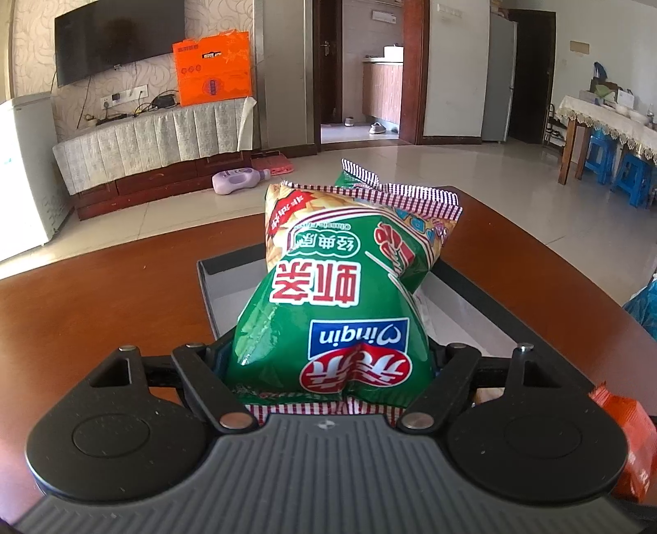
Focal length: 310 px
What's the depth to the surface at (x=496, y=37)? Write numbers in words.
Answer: Seven feet.
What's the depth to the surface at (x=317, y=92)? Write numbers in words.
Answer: Six feet.
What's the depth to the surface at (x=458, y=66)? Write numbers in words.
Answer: Seven feet.
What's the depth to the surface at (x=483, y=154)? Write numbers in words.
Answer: Eight feet.
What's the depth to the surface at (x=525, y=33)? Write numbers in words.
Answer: Eight feet.
